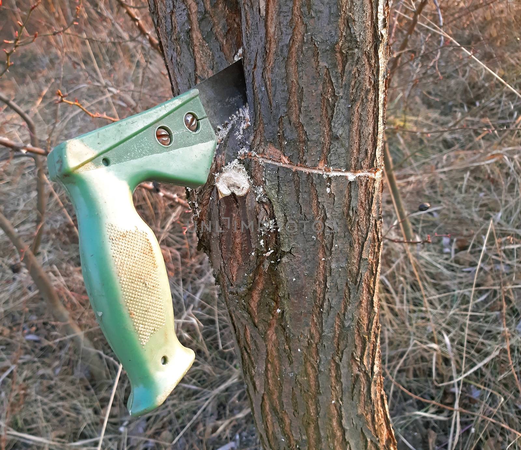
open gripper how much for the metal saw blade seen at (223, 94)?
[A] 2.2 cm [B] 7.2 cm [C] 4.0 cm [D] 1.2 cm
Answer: C
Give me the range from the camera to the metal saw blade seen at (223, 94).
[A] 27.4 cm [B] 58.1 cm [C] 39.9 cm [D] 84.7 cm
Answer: A
